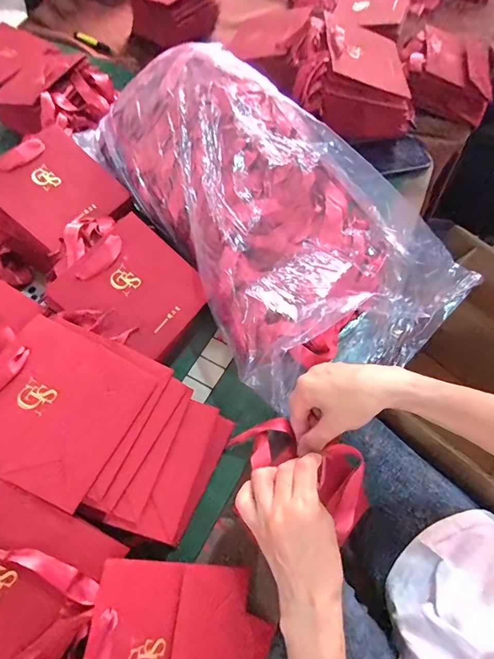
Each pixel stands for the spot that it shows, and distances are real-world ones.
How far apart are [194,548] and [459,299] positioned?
439mm

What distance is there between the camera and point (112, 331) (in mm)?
428

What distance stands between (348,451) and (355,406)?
3.13 inches

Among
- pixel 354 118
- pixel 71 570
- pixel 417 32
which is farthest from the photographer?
pixel 417 32

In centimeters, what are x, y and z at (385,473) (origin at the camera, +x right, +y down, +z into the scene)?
(19.0, 19.8, 50.6)

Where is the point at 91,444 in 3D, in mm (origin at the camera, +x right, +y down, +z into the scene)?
(-149, 110, 357)

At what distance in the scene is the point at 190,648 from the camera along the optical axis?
0.334 m

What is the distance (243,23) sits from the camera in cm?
79.2

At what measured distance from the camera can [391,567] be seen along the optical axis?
47.3 cm

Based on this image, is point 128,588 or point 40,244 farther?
point 40,244

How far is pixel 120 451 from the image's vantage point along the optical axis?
363 millimetres

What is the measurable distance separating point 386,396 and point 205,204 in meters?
0.294

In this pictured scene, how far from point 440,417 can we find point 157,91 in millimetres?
524

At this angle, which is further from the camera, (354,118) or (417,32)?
(417,32)

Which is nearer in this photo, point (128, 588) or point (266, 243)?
point (128, 588)

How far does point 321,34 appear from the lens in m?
0.581

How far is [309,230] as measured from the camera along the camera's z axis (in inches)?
19.12

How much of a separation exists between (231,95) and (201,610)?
57.2 cm

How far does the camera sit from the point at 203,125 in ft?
1.539

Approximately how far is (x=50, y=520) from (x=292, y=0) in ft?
3.606

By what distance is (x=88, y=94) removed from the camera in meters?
0.620

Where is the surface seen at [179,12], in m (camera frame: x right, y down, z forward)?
(-0.129, -0.609, 0.735)

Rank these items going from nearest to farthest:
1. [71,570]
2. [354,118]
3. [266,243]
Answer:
[71,570]
[266,243]
[354,118]
